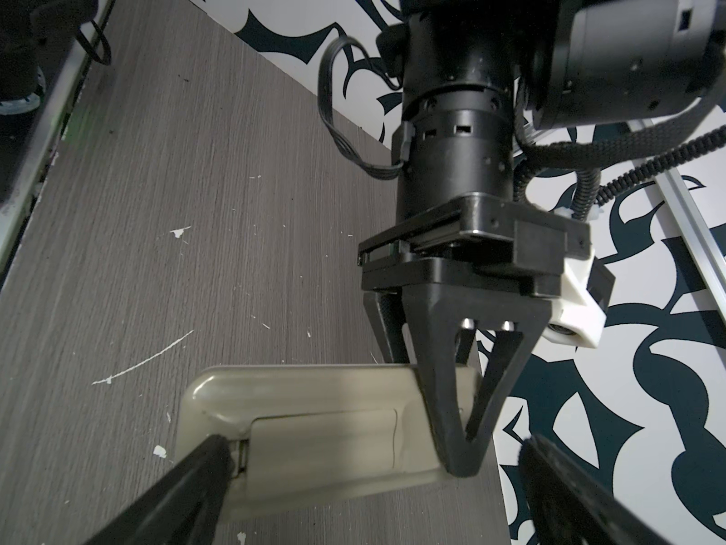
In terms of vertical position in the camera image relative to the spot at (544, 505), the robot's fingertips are further up.
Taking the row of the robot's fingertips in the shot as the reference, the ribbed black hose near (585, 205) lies above it.
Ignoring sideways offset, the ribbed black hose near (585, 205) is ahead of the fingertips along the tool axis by 104 millimeters.
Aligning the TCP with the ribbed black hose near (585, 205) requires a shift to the right.
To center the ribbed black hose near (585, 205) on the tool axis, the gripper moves 118 millimeters to the right and 44 millimeters up.
